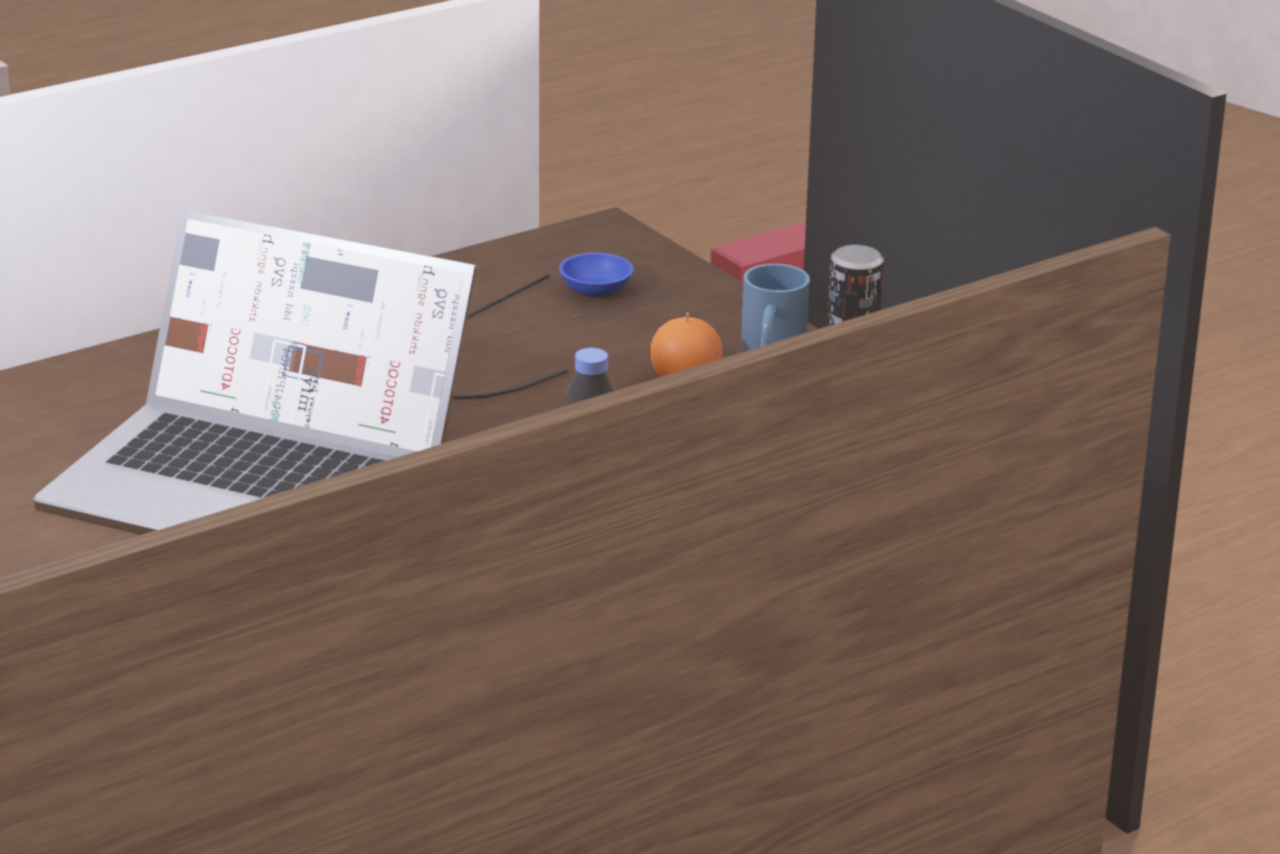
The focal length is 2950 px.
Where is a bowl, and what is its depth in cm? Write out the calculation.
Pixel: (596, 273)
Opposite edges: (561, 275), (631, 275)
Span in the image = 631 − 561 = 70 px
Actual span ≈ 7.6 cm
Depth = focal length × actual span / span in the image = 2950 × 7.6 / 70 = 320.3 cm
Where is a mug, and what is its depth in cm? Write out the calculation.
Pixel: (773, 304)
Opposite edges: (743, 307), (807, 310)
Span in the image = √((807 − 743)² + (310 − 307)²) = 64 px
Actual span ≈ 6.5 cm
Depth = focal length × actual span / span in the image = 2950 × 6.5 / 64 = 299.6 cm
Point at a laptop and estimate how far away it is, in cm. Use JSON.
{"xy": [275, 374], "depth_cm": 288.4}
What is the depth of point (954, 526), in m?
2.646
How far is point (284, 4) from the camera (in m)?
5.780
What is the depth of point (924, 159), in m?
3.379
